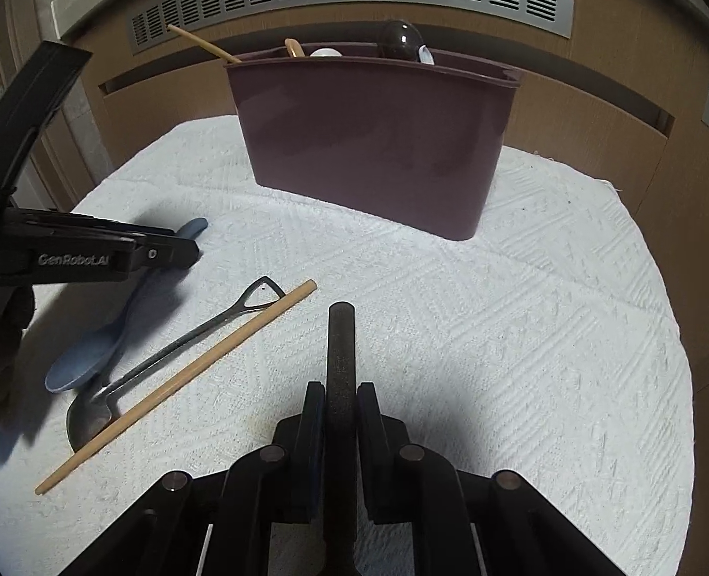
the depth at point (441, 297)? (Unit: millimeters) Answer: 164
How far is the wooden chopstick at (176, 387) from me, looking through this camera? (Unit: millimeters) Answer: 129
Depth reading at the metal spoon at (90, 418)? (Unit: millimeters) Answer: 113
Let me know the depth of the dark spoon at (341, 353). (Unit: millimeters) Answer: 135
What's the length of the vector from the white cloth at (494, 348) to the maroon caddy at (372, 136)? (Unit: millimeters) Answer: 132
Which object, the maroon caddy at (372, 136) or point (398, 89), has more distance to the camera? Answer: maroon caddy at (372, 136)
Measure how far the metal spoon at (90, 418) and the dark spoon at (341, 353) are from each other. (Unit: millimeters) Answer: 140
